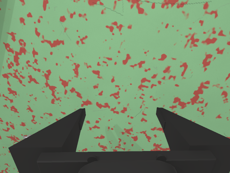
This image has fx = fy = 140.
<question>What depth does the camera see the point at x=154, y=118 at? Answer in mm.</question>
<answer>147 millimetres</answer>
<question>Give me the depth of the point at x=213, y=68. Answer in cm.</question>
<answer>11.9 centimetres</answer>
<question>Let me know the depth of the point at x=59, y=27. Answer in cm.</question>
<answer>12.4 centimetres</answer>
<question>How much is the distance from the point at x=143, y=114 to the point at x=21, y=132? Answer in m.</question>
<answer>0.164 metres</answer>
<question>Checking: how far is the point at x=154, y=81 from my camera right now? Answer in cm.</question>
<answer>13.1 centimetres</answer>
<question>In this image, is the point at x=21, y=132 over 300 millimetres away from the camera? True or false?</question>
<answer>false</answer>
